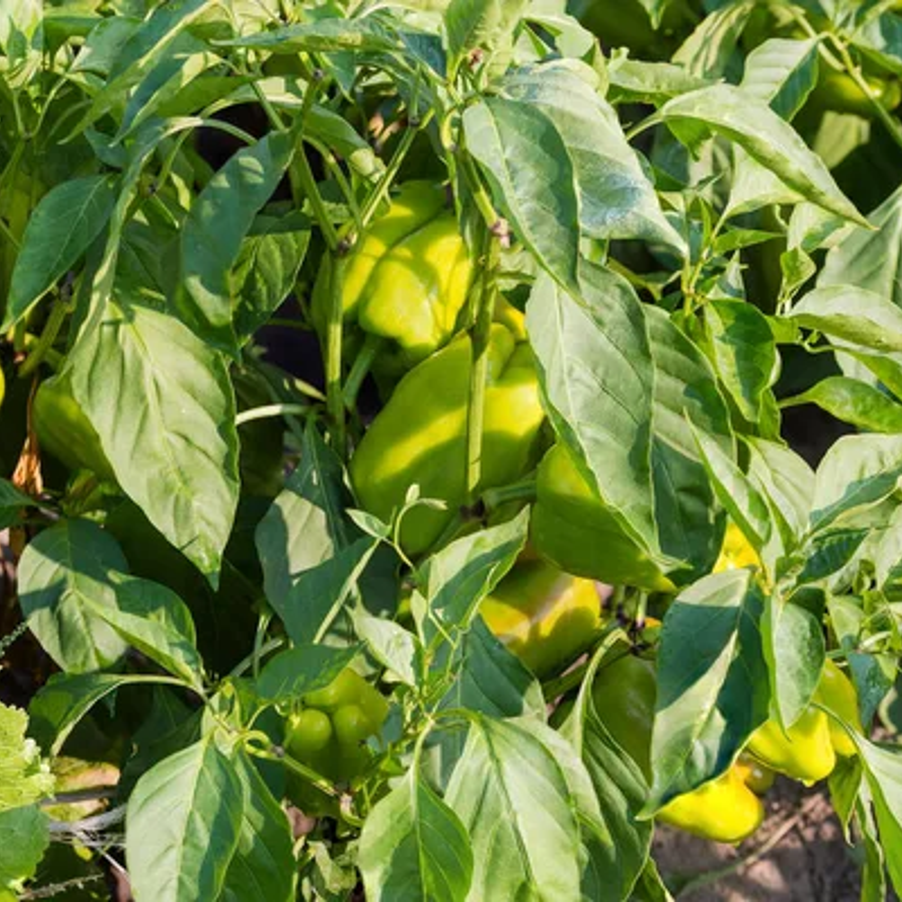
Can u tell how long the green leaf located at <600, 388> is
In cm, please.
9.7 centimetres
